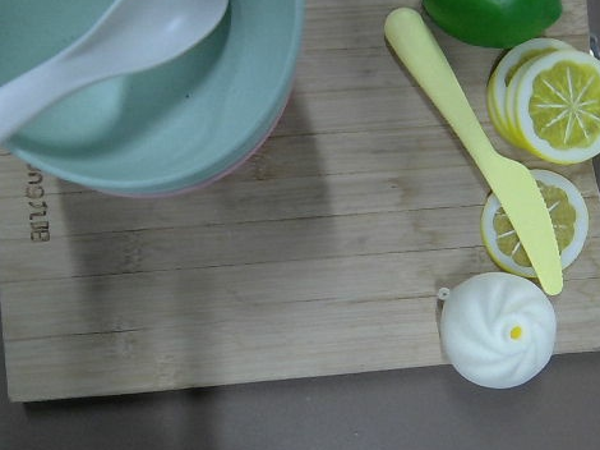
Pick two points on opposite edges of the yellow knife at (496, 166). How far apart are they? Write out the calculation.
Real size ~ 16.3 cm
Edge pixels: (397, 9), (560, 267)
Size in pixels = sqrt((560 - 397)**2 + (267 - 9)**2) = 305 px
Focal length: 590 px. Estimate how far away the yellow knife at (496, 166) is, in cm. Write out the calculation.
Distance = focal length * real size / size in pixels = 590 * 16.3 / 305 = 31.5 cm
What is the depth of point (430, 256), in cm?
32.2
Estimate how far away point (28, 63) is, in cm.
24.4
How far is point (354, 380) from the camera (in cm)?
33.3
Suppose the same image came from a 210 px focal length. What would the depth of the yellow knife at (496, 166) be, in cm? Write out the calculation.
Distance = focal length * real size / size in pixels = 210 * 16.3 / 305 = 11.2 cm
